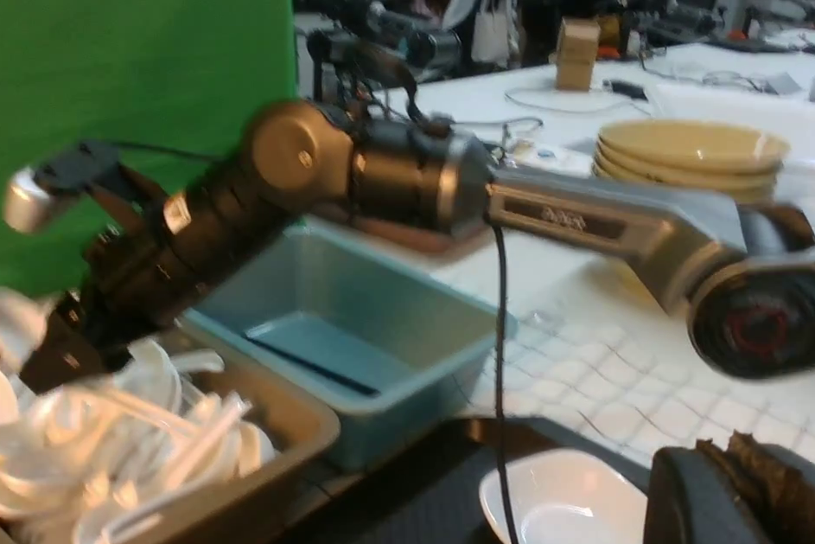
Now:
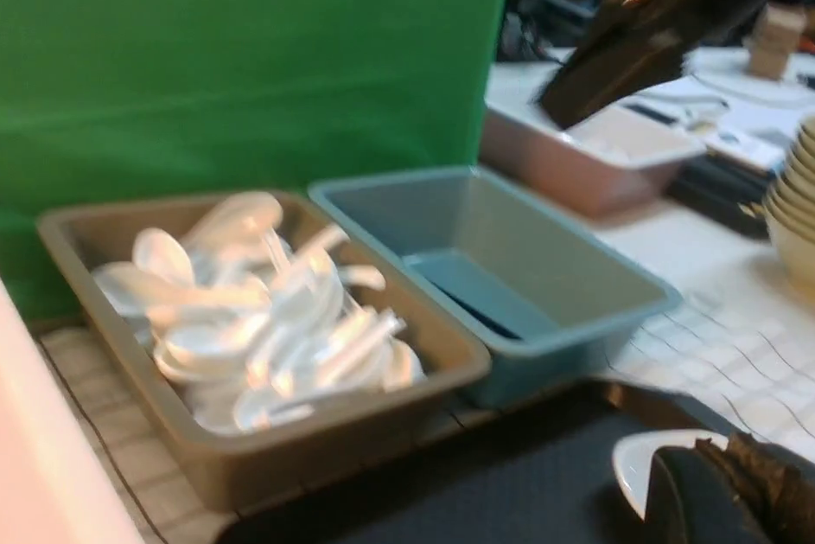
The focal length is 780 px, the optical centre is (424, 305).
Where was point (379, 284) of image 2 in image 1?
[219, 367]
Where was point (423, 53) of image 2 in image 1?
[229, 128]
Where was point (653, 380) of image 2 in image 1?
[509, 408]
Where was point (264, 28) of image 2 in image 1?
[53, 130]
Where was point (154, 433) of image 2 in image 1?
out of view
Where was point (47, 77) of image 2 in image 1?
out of view
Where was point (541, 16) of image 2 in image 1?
[358, 63]
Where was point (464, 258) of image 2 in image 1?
[312, 318]
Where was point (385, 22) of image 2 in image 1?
[183, 104]
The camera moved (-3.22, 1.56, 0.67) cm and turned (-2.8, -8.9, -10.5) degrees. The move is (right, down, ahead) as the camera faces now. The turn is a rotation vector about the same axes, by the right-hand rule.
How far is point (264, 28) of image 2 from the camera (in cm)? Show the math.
Match in image 1: (53, 130)
Lens distortion: small
Corrected for the turn = (53, 130) rotated by (2.8, 8.9, 10.5) degrees = (227, 49)
Parallax in x = 227 − 264 = -37 px
Pixels from centre = 227 − 424 = -197 px
Depth = (focal length × move right − pixels from centre × move ahead) / parallax = (780 × (-3.22) − (-197) × 0.67) / (-37) = (-2511.6 − (-131.99)) / (-37) = -2379.61 / (-37) = 64.3 cm
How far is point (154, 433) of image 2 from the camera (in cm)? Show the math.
Match in image 1: out of view, so can't triangulate
Depth by eye ≈ 58.0 cm
